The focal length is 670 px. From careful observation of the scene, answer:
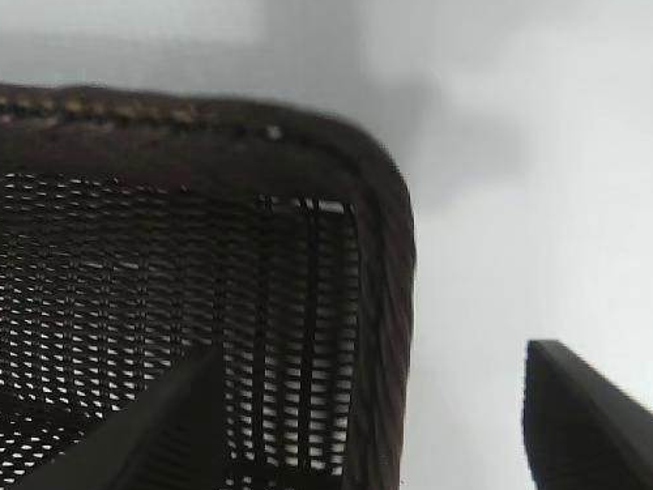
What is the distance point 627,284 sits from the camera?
0.28m

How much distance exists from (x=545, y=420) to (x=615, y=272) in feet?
0.65

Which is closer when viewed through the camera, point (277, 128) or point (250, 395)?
point (277, 128)

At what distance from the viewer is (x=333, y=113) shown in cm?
32.9

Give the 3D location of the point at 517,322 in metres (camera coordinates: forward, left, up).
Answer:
(0.297, -0.086, -0.034)

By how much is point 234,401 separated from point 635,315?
192 mm

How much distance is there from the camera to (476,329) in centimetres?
30.4

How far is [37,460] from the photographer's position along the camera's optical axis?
31.8cm

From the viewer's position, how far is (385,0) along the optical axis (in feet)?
1.05

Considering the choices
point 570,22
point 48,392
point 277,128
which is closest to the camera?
point 277,128

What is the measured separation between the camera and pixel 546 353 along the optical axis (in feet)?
0.36

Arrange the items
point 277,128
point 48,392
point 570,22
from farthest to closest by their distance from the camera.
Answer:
point 48,392, point 570,22, point 277,128

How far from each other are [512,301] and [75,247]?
23.2 centimetres

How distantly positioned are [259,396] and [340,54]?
174 millimetres

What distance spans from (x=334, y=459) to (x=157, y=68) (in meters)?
0.22

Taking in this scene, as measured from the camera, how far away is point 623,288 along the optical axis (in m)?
0.28

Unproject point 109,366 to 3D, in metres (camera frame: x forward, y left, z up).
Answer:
(0.363, 0.114, -0.063)

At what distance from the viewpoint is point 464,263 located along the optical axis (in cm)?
30.5

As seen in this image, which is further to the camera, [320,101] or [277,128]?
[320,101]

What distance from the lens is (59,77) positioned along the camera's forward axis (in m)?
0.39

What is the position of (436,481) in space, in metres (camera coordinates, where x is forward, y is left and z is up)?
(0.311, -0.051, -0.108)

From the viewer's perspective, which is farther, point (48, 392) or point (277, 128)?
point (48, 392)

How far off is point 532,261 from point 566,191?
1.36 inches
